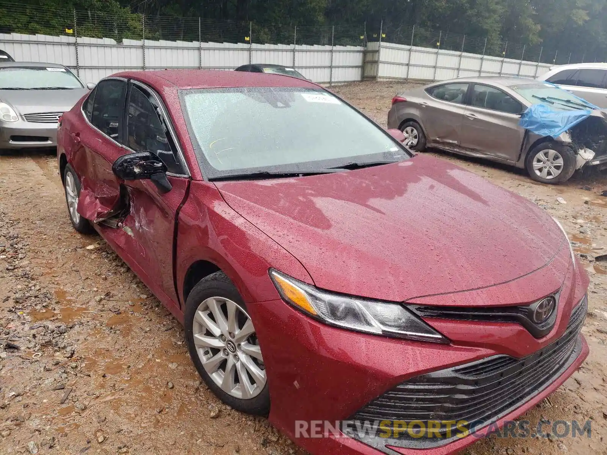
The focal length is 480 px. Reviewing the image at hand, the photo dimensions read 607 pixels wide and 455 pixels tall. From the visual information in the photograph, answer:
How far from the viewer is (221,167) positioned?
102 inches

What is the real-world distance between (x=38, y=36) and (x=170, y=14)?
1328 cm

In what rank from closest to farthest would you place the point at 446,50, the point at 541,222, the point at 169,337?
the point at 541,222
the point at 169,337
the point at 446,50

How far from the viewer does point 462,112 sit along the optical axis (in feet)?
26.8

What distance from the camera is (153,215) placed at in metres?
2.81

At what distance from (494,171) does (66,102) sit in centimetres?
732

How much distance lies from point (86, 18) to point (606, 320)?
845 inches

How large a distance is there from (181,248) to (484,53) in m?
33.3

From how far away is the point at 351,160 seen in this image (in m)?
2.97

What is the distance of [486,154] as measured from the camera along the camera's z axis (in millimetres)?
7922

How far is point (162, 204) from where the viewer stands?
2.69 metres

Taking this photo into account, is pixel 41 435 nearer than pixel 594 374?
Yes

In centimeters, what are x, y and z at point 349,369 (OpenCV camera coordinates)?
(17, 51, 172)

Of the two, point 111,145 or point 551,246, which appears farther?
point 111,145

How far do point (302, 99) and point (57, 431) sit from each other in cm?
244

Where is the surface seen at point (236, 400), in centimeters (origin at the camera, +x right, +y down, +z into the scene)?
(-32, 83, 229)

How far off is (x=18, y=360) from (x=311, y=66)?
76.7ft

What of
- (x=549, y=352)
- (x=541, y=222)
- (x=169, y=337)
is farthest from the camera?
(x=169, y=337)

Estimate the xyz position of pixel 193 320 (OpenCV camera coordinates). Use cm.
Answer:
(-57, 48, 245)

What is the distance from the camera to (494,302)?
1832mm

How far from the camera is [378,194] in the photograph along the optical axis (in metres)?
2.51

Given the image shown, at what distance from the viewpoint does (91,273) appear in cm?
390

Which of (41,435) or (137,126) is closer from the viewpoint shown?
(41,435)
